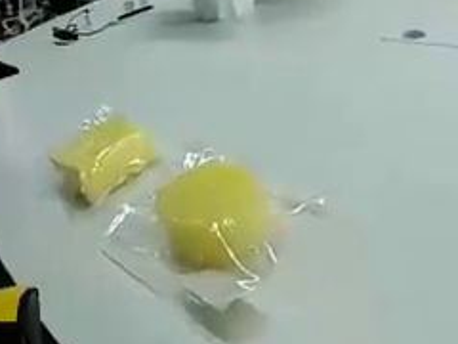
What would you say the width of the round yellow block is? 0.079 metres
